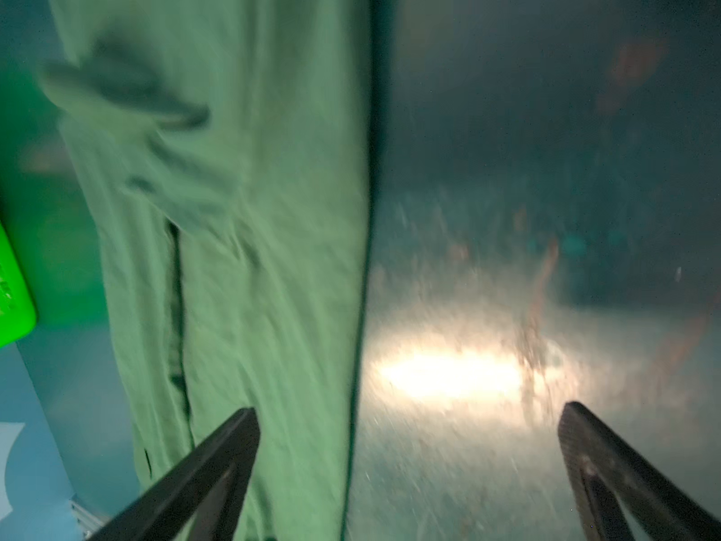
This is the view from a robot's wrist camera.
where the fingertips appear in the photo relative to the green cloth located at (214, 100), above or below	below
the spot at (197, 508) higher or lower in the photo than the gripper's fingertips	lower
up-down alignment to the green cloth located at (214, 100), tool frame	8 cm up
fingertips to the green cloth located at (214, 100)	18 cm
